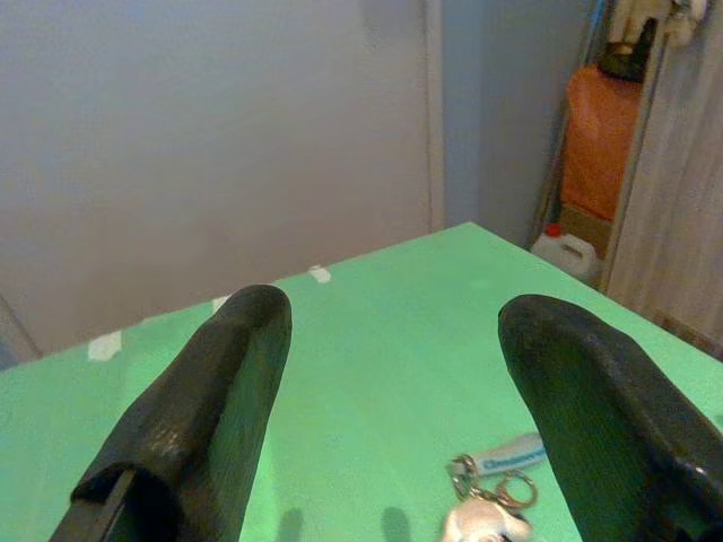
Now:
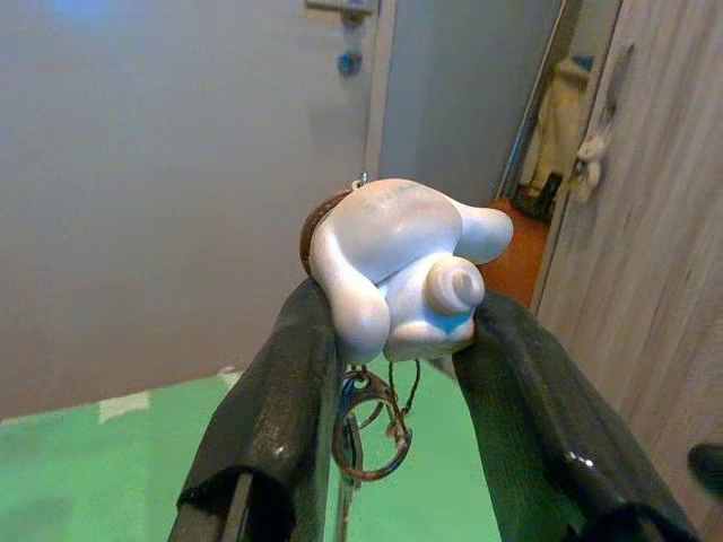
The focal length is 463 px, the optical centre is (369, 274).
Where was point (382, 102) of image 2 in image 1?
out of view
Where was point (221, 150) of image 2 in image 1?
[282, 61]
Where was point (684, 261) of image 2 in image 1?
out of view
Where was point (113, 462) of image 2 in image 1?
hidden
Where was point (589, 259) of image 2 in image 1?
[692, 113]
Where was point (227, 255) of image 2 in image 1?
[304, 167]
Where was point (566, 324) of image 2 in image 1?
[666, 191]
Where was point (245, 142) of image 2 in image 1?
[303, 49]
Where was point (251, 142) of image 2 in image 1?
[309, 48]
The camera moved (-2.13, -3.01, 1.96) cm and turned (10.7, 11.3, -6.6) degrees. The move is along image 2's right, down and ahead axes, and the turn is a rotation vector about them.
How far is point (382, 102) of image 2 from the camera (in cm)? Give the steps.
Same point in image 1: out of view, so can't triangulate
Estimated depth ~ 93.1 cm
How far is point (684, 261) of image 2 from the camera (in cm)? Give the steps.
Same point in image 1: out of view, so can't triangulate
Estimated depth ~ 71.7 cm
